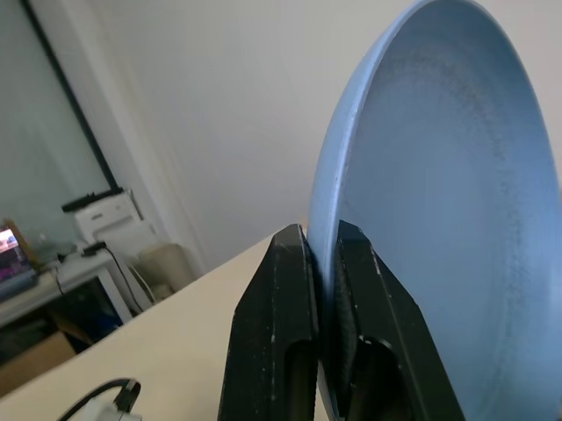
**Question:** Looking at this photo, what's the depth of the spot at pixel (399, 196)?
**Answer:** 0.132 meters.

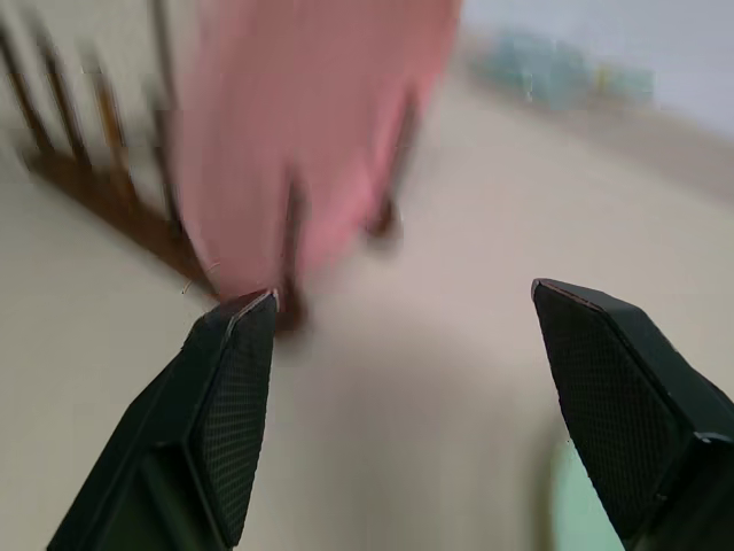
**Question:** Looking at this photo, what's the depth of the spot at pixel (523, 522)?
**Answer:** 0.183 meters.

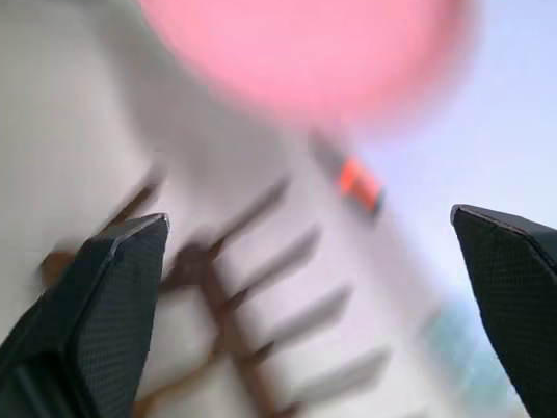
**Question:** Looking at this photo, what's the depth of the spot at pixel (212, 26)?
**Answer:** 0.221 meters.

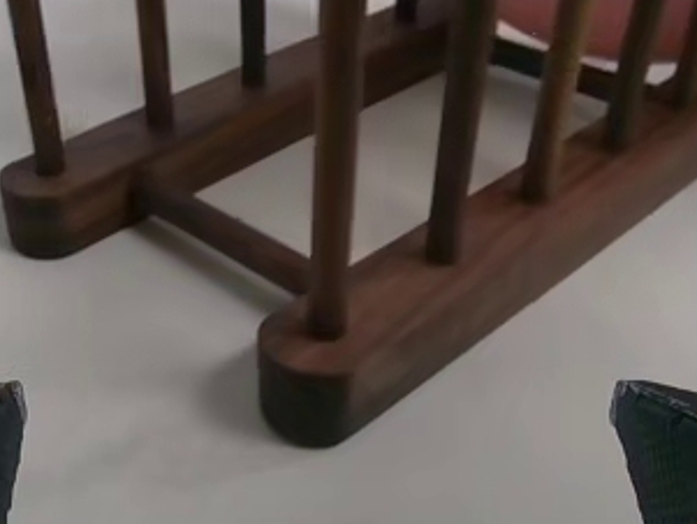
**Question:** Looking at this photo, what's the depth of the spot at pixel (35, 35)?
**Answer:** 0.205 meters.

